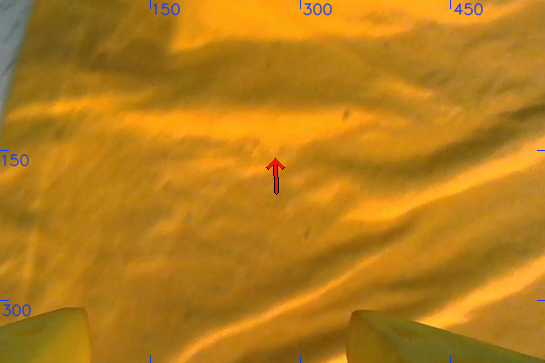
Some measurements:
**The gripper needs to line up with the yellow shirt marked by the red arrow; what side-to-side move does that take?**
0.024 meters right.

